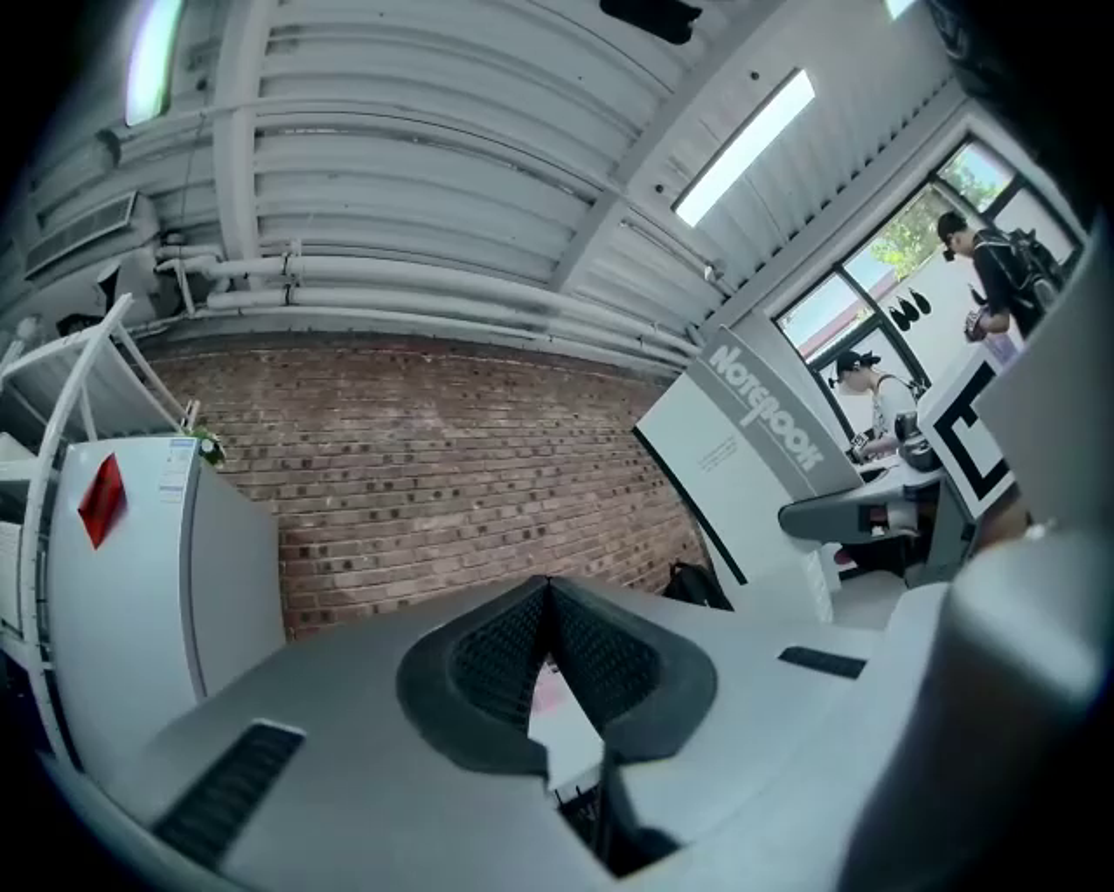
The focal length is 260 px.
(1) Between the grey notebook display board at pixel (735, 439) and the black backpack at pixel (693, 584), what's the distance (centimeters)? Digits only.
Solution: 127.3
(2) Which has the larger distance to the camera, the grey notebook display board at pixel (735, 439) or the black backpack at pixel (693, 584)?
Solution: black backpack
